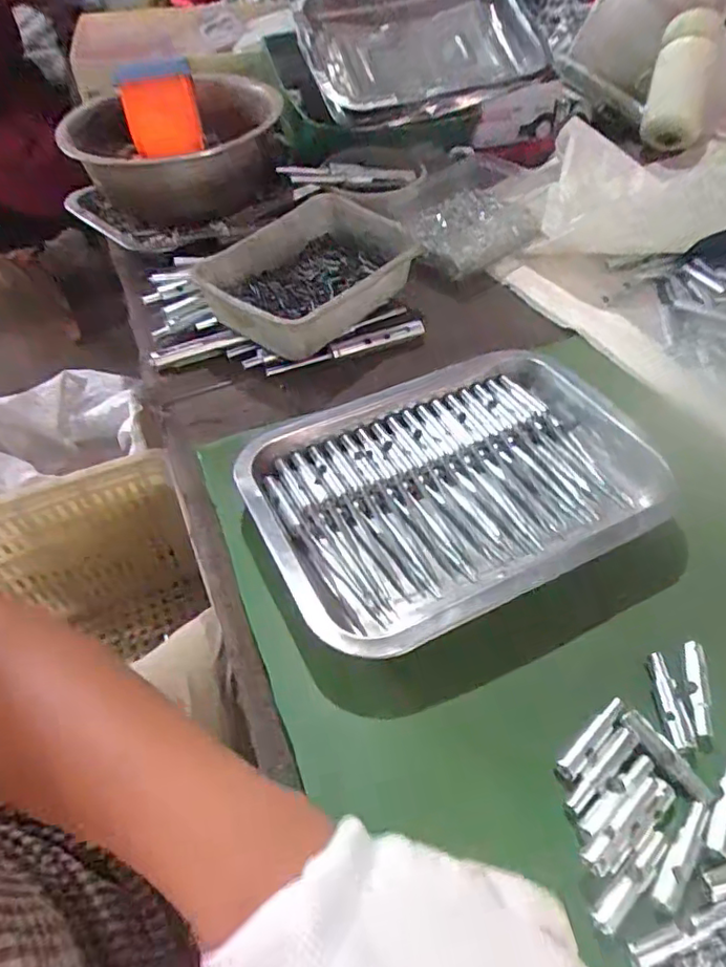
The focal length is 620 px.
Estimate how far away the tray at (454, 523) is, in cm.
41.7
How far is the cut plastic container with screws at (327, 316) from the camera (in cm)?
57.1
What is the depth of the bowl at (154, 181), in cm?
67.9
